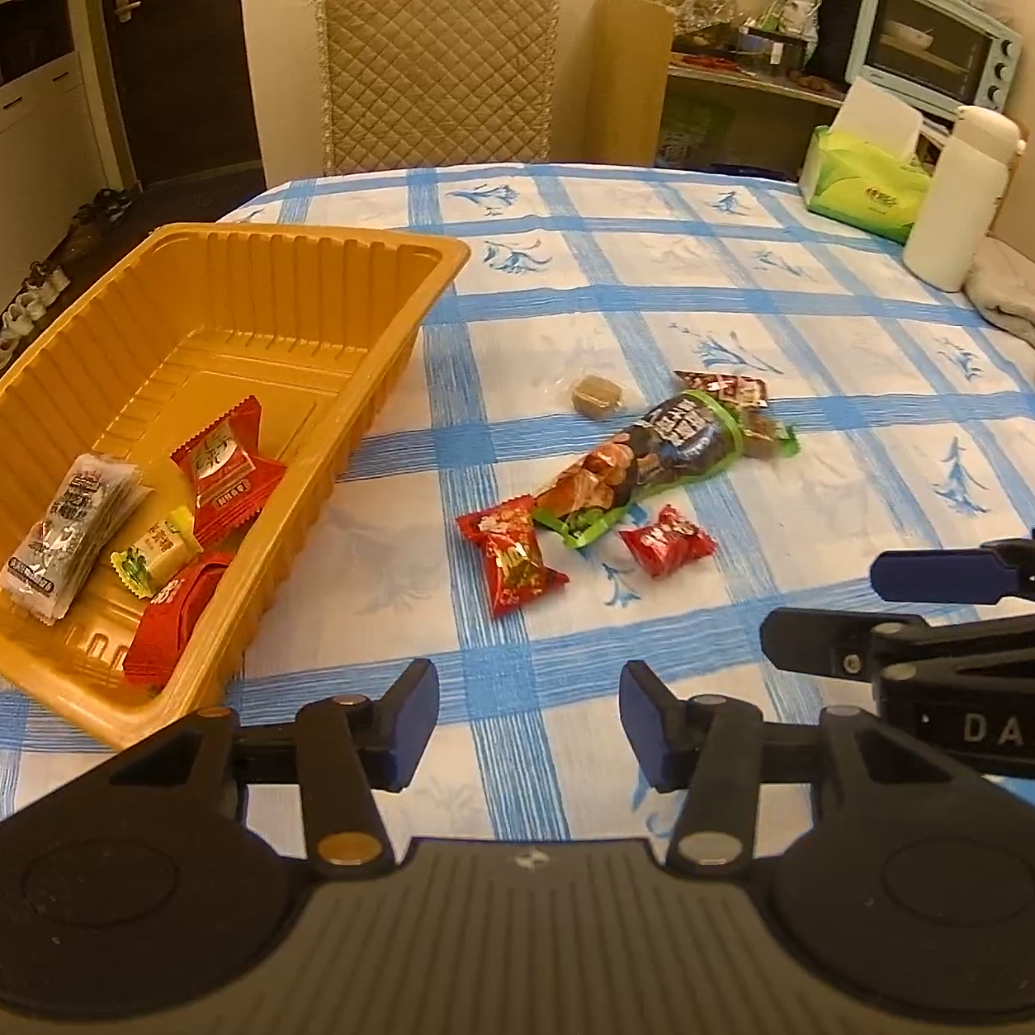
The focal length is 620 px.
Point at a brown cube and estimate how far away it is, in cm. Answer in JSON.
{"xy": [594, 394], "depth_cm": 29.9}
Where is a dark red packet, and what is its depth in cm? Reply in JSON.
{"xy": [723, 385], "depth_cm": 30.2}
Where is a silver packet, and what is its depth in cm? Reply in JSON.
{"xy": [73, 526], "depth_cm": 21.9}
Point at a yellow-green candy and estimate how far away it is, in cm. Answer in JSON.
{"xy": [153, 557], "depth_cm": 22.4}
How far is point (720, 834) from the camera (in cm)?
6.1
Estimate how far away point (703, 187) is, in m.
0.52
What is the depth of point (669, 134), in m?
1.14
